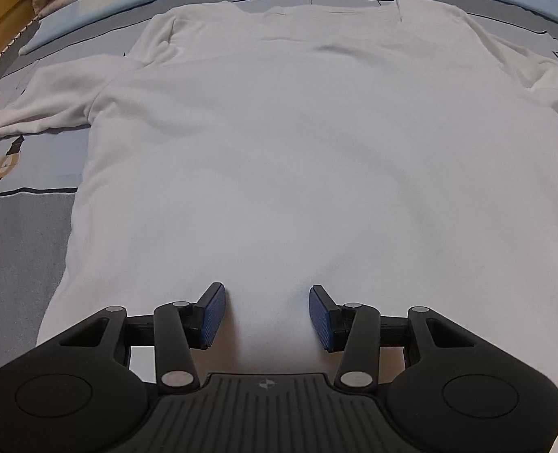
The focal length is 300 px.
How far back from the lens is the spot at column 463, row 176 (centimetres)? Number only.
15.8

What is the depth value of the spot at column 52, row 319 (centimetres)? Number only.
15.1

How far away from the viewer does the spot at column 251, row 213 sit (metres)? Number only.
0.167

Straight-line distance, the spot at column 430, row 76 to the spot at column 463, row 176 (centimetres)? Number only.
10.0

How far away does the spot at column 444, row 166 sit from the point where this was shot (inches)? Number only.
6.4

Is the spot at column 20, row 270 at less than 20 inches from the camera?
yes

